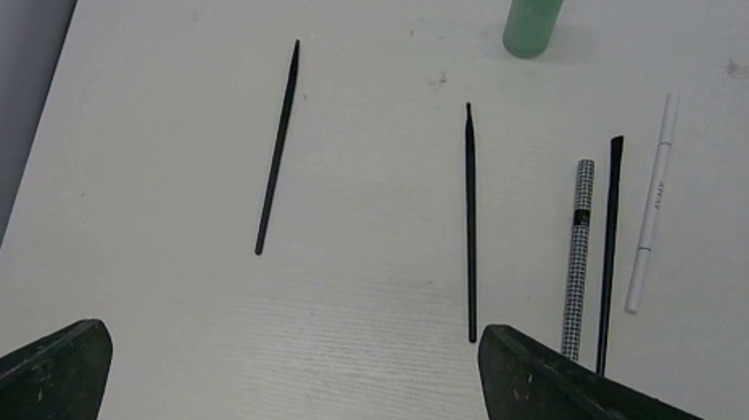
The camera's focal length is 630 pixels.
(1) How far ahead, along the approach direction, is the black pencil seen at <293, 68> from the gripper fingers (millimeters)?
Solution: 307 mm
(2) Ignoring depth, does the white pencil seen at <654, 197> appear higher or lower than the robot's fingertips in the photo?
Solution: higher
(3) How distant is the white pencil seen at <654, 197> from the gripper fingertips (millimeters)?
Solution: 325 mm
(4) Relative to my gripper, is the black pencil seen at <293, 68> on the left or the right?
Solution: left
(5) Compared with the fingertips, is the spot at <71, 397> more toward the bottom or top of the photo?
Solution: bottom
